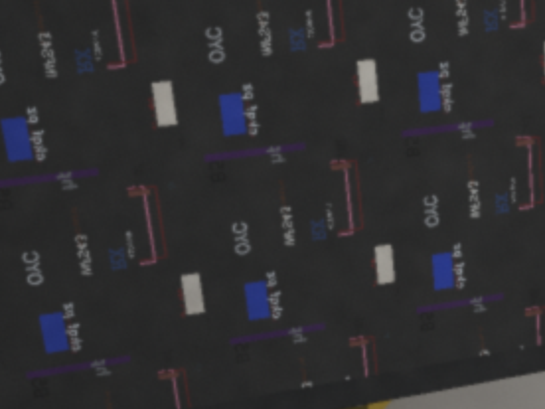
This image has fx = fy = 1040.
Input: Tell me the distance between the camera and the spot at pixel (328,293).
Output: 36 cm
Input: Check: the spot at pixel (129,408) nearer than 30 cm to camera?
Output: nope
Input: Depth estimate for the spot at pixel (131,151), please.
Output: 34 cm
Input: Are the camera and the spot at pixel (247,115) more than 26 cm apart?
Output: yep
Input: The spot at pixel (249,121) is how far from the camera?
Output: 34 cm
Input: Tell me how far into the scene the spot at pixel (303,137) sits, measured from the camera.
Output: 35 cm
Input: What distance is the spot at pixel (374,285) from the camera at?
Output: 36 cm
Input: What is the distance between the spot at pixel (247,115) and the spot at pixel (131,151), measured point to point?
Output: 4 cm
